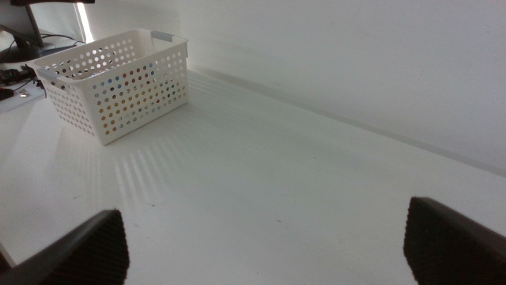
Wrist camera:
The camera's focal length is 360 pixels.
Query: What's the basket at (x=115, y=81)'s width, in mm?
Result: My estimate is 277 millimeters.
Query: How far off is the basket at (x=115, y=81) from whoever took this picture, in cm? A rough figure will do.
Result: 66 centimeters.
